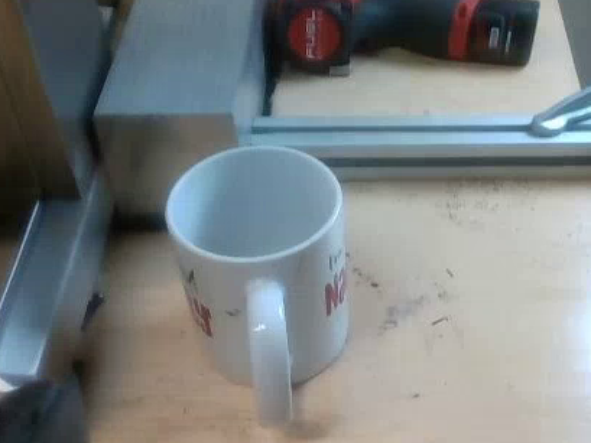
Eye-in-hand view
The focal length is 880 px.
> Give an estimate of the distance between the white mug at (259, 272) and the rail at (444, 139).
0.211 meters
> Range to the white mug at (259, 272)?
0.389 meters
> What's nearer the camera in this picture, the spot at pixel (367, 344) or the spot at pixel (419, 46)?
The spot at pixel (367, 344)
> What distance is the rail at (444, 139) from the camera at?
0.553 meters
> Depth reading at the spot at pixel (383, 419)?
0.432 meters
> what is distance of the spot at pixel (191, 383) to the camera
0.459 meters
> I want to know how far the spot at pixel (474, 140) is from the camera.
0.550 meters
> Depth check: is the spot at pixel (350, 74) in front of the spot at pixel (149, 208) from the camera's point of view? Write 1 for yes and 0 for no.
0
